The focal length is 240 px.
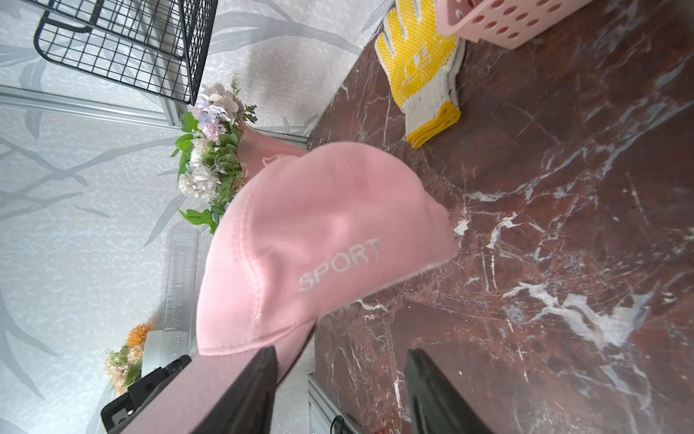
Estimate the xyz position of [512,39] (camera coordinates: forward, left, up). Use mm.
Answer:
(220, -157, 150)

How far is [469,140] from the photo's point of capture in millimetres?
279

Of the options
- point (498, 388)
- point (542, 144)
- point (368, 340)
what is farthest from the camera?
point (368, 340)

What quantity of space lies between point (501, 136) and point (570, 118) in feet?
0.180

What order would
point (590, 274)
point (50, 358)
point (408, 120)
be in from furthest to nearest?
point (50, 358)
point (408, 120)
point (590, 274)

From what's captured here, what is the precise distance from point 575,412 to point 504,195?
0.567ft

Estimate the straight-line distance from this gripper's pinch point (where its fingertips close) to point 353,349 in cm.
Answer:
46.7

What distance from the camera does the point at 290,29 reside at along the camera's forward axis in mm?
483

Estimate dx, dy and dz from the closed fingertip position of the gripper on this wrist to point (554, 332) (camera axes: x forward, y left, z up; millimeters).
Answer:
(109, -181, -39)

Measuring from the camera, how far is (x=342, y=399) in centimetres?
55.7

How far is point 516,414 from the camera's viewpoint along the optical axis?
9.05 inches

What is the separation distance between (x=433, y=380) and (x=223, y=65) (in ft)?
2.223

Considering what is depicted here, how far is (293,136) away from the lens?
33.37 inches

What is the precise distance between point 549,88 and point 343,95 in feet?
1.425

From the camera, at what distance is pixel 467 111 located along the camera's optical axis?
0.281m

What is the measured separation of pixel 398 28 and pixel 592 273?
374 mm

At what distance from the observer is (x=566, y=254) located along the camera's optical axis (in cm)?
19.9

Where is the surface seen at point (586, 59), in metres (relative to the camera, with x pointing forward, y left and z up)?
(0.189, -0.192, 0.115)

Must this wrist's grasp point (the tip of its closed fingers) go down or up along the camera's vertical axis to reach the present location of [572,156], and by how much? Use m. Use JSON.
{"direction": "up", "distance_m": 0.097}

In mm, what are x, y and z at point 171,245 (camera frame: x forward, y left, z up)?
(673, 462, -70)

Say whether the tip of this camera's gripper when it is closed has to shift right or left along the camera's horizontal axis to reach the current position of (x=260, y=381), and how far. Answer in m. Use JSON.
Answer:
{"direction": "left", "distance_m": 0.025}

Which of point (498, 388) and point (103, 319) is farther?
point (103, 319)

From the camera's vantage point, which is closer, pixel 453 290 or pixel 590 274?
pixel 590 274

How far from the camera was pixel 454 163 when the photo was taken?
296mm

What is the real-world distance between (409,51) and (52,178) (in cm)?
85.7

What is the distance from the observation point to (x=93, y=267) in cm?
60.7

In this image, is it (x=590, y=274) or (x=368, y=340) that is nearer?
(x=590, y=274)
